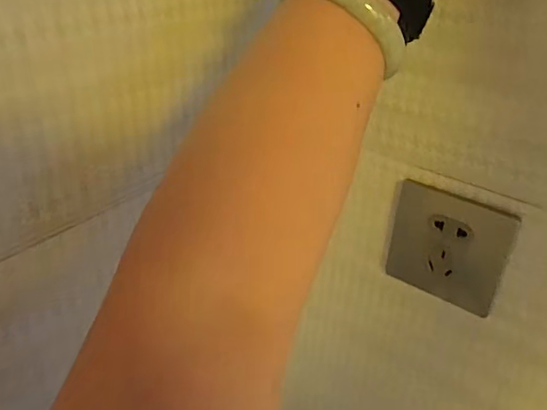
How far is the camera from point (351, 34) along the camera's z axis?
0.22m

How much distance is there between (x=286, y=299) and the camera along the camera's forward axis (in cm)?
20.6

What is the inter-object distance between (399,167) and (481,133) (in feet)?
0.22

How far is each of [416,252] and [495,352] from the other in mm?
96

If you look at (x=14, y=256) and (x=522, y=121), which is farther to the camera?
(x=522, y=121)

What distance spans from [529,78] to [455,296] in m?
0.17

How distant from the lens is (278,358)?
0.20 m

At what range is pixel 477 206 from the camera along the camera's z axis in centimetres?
36.0

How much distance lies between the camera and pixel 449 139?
1.164 ft

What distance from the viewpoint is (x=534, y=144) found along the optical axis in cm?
32.0

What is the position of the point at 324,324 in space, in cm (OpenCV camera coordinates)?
(5.1, 11.8, 50.8)

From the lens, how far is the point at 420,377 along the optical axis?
1.512 ft

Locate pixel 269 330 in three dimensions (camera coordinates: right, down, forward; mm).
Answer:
(-2, 49, 199)

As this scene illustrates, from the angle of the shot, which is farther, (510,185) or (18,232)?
(510,185)

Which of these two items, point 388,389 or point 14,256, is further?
point 388,389

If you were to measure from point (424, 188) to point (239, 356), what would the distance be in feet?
0.78

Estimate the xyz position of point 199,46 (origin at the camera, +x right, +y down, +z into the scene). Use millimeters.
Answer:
(-48, -102, 325)

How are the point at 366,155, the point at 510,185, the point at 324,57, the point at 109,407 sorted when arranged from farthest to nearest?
the point at 366,155
the point at 510,185
the point at 324,57
the point at 109,407

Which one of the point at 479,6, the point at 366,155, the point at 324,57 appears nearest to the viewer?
the point at 324,57

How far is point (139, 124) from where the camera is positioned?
1.012 feet

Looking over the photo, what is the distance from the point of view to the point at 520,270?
35.9 cm

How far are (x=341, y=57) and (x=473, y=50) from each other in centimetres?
14.2

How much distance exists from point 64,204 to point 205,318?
14.2 centimetres
